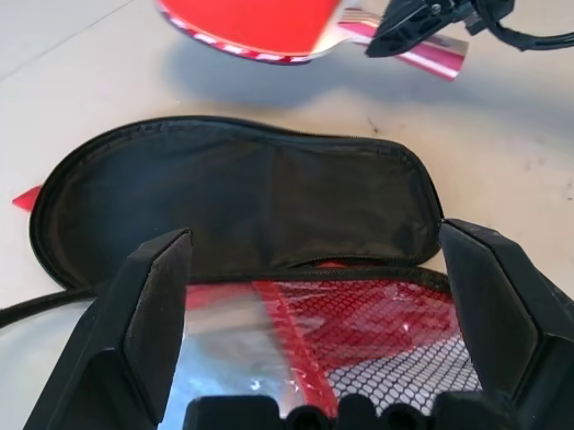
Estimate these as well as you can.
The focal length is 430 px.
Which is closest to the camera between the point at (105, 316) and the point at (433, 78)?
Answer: the point at (105, 316)
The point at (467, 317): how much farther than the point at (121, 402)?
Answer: approx. 24 millimetres
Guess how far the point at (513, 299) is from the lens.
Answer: approx. 83 millimetres
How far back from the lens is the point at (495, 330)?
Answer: approx. 90 millimetres
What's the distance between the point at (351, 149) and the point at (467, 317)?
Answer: approx. 219 millimetres
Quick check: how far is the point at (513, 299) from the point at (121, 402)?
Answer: approx. 78 millimetres
